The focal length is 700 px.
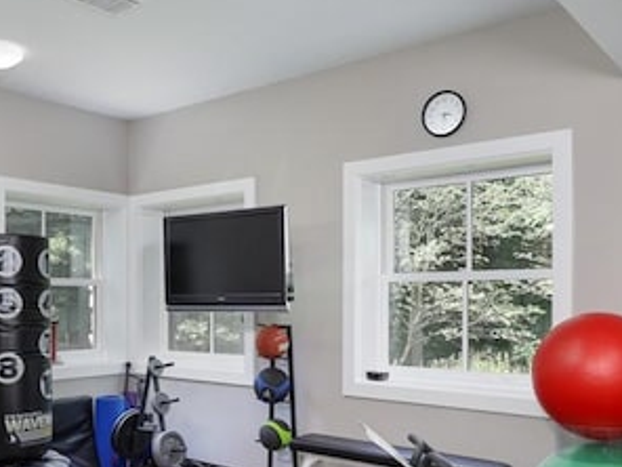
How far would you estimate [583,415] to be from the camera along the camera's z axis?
9.94ft

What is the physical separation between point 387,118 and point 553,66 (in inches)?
37.6

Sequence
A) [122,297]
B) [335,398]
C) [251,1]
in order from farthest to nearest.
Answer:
1. [122,297]
2. [335,398]
3. [251,1]

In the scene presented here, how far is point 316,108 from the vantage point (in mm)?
4734

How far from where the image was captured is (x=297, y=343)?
4.67m

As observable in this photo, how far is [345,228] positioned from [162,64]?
156cm

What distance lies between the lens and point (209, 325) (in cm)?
538

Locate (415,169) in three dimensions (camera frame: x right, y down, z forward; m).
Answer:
(0.60, -0.37, 4.33)

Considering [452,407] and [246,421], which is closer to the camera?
[452,407]

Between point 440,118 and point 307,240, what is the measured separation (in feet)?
3.70

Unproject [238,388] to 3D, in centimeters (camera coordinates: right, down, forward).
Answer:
(-53, 112, 492)

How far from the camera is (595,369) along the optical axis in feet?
9.85

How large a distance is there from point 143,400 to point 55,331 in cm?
86

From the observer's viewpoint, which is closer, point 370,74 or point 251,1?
point 251,1

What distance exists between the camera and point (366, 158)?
14.7 feet

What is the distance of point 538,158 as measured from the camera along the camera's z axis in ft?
13.2

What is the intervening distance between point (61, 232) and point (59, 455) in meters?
1.84

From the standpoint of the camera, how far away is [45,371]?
4.06m

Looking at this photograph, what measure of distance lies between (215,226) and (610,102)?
7.83 feet

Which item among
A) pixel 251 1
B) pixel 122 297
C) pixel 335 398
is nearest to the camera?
pixel 251 1

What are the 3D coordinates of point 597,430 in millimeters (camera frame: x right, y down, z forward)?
(1187, 835, 3059)

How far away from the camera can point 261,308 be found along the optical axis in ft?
14.6

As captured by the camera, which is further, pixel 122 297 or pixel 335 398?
pixel 122 297
